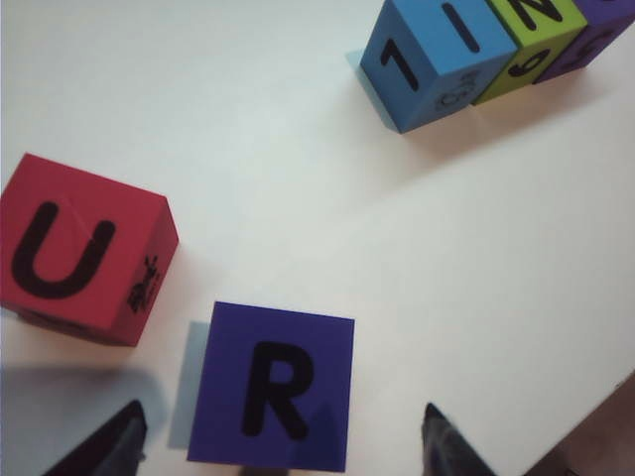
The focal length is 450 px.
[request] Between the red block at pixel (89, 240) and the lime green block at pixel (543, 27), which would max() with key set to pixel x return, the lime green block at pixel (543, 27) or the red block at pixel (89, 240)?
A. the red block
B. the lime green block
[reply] B. the lime green block
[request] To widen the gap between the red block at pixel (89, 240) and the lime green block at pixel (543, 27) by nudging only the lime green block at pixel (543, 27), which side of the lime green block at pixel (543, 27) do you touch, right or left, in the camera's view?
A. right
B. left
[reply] B. left
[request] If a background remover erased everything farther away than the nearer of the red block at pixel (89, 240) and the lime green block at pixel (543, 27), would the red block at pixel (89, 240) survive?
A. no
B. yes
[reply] B. yes
